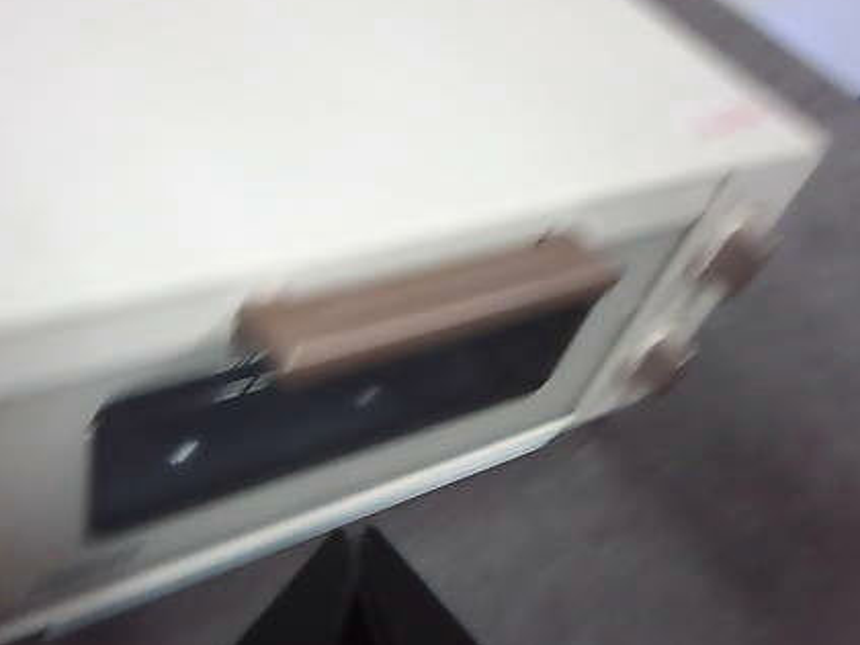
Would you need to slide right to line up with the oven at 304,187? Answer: no
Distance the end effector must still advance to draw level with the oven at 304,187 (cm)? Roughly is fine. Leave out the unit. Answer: 18
